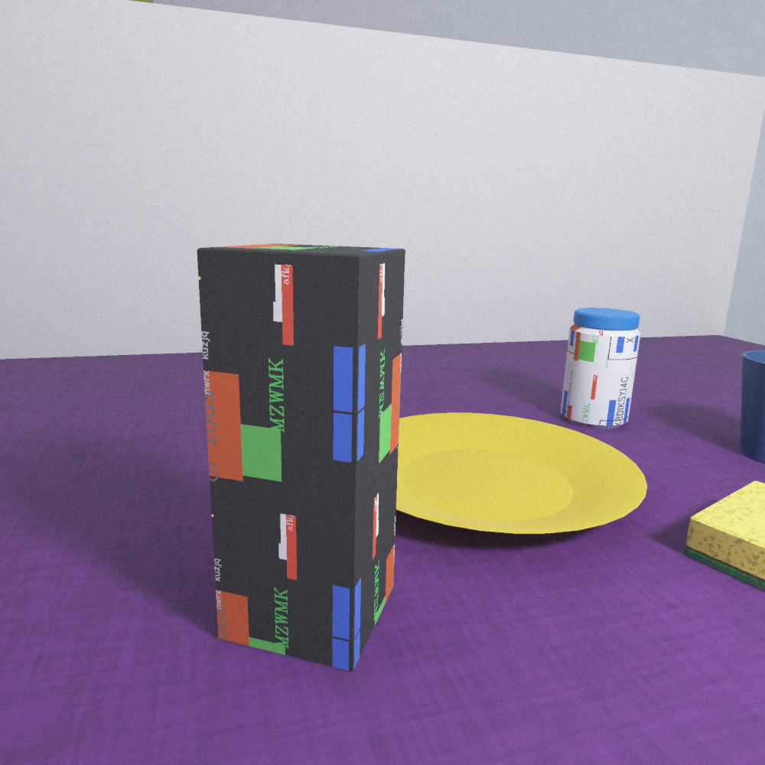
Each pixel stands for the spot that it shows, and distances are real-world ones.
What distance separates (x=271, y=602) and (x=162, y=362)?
2.141ft

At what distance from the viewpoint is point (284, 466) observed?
0.261 metres

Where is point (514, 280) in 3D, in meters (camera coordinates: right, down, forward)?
(0.236, -0.182, 1.051)

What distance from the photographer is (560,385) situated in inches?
31.16

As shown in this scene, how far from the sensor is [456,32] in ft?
10.237

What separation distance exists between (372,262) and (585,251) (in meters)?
0.931

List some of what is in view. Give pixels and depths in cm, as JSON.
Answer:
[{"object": "box", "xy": [302, 441], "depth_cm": 25.6}, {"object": "plate", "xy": [511, 474], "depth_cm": 49.6}]

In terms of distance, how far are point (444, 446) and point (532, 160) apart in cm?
65.9

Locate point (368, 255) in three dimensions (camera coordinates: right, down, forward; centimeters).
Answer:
(-0.6, -5.2, 23.9)

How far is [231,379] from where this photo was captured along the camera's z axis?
0.258 meters

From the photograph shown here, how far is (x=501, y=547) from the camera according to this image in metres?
0.391

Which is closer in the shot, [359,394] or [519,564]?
[359,394]

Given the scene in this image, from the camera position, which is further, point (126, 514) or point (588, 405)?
point (588, 405)

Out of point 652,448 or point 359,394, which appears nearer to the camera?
point 359,394

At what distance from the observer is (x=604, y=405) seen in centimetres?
61.3

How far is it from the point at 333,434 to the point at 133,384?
0.575 meters

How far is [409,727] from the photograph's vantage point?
9.83 inches

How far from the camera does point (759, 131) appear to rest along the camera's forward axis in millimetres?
1113
